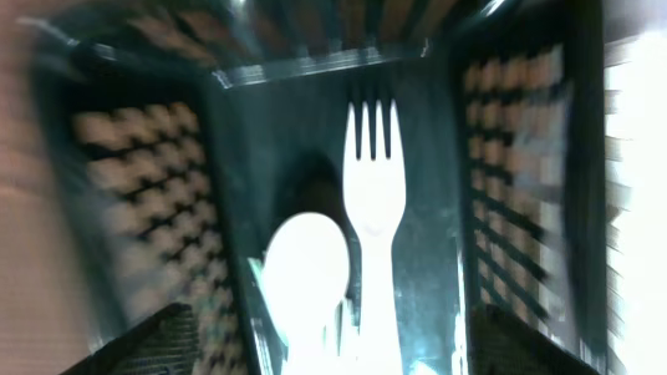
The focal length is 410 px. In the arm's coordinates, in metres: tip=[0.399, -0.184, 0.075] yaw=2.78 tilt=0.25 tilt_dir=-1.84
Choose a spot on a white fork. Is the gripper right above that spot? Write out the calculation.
White fork: pixel (373, 177)
Spot straight below the gripper: (331, 223)
Error right in the image ≈ 0.017 m
Error up in the image ≈ 0.022 m
Image right, in the arm's axes = (cos(yaw), sin(yaw)) = (cos(2.78), sin(2.78)) = (-0.935, 0.354)
Image up, in the arm's axes = (-sin(yaw), cos(yaw)) = (-0.354, -0.935)
Move = error right × image right + error up × image up = 0.017 × (-0.935, 0.354) + 0.022 × (-0.354, -0.935) = (-0.024, -0.015) m
Goal = tip + move = (0.399, -0.184) + (-0.024, -0.015) = (0.375, -0.199) m
Length of the move = √((-0.024)² + (-0.015)²) = 0.028 m
Lined up (within 0.02 m)? 0.028 ≥ 0.02, so no
